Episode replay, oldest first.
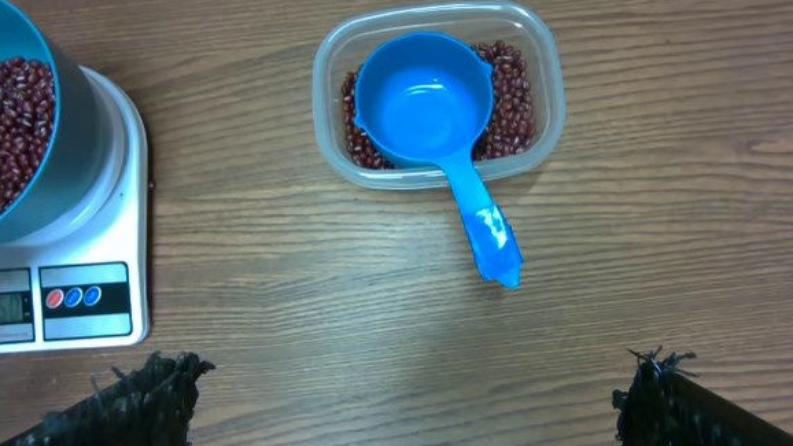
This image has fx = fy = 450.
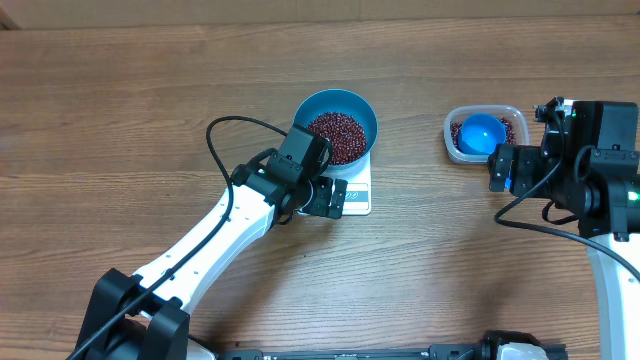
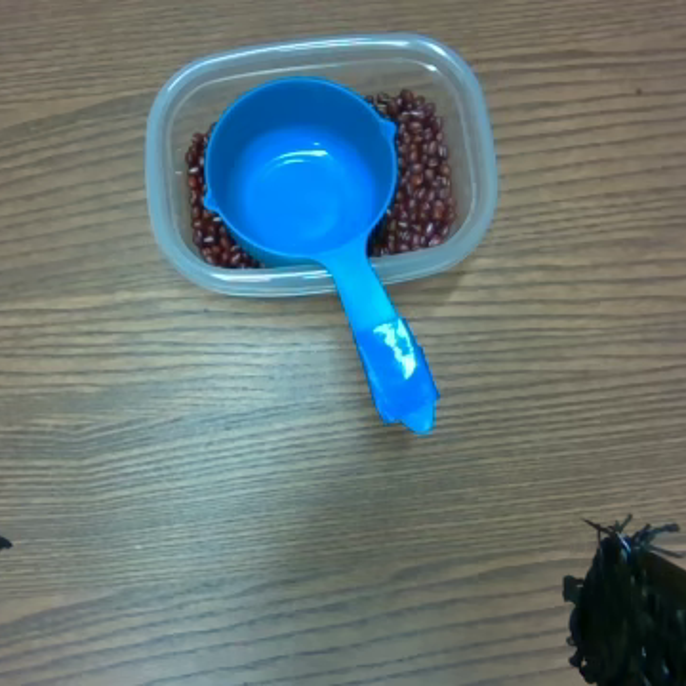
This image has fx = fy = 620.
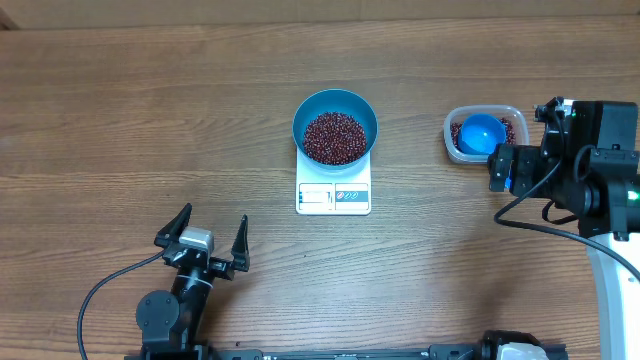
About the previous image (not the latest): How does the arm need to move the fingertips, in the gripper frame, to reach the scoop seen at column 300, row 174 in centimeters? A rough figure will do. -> Right: 0 centimeters / up: 1 centimeter / forward: 26 centimeters.
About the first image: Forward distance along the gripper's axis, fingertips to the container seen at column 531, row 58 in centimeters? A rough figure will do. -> Approx. 25 centimeters.
